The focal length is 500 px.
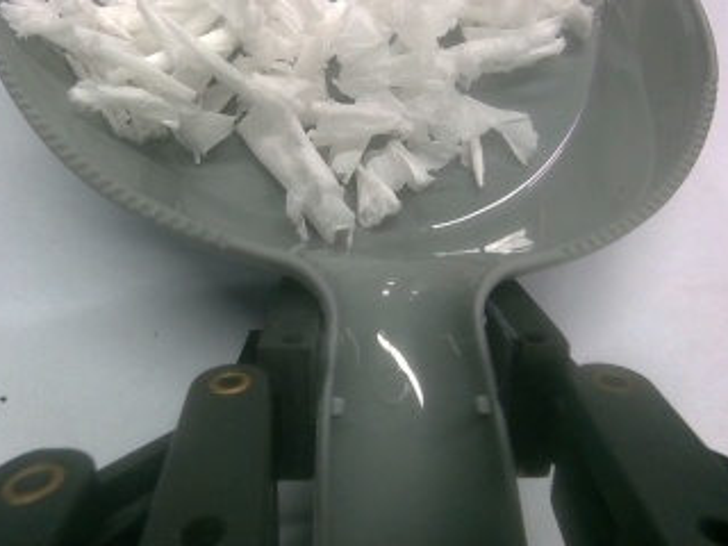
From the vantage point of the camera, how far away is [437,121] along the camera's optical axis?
121 millimetres

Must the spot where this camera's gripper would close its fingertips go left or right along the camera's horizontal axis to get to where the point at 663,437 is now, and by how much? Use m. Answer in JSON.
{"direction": "right", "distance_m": 0.031}

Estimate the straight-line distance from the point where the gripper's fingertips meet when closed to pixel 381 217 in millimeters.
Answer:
21

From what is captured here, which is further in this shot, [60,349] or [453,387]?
[60,349]

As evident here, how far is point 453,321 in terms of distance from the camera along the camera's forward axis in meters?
0.088

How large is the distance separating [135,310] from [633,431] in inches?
3.94

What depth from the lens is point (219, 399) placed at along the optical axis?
6.6 cm

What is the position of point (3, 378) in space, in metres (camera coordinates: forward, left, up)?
(0.100, 0.076, -0.022)

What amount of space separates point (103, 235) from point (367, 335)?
7.4 cm

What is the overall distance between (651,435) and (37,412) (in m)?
0.110

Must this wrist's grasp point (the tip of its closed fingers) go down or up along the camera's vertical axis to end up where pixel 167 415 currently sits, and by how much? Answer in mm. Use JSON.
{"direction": "down", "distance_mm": 23}

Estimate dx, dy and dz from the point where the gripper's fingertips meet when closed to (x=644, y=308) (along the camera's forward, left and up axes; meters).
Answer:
(0.025, -0.072, -0.002)

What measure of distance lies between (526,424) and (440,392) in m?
0.015

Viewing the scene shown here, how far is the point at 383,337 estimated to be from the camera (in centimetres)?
8.7

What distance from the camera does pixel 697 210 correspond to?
0.159m

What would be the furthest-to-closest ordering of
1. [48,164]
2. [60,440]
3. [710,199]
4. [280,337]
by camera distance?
1. [710,199]
2. [48,164]
3. [60,440]
4. [280,337]

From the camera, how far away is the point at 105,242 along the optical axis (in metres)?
0.118

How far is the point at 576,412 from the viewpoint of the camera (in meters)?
0.068

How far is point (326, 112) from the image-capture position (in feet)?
0.371

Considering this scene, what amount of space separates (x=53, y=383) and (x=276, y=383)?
0.196 ft

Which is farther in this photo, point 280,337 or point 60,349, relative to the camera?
point 60,349

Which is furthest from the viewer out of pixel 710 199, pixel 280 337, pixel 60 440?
pixel 710 199

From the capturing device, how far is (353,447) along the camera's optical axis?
7.6 cm

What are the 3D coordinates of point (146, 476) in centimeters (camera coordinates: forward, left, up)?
(6.2, 2.8, -2.6)

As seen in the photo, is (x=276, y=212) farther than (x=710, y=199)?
No

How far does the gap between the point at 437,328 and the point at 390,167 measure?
0.156ft

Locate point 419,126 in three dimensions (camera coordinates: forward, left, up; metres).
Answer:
(0.120, -0.013, 0.035)
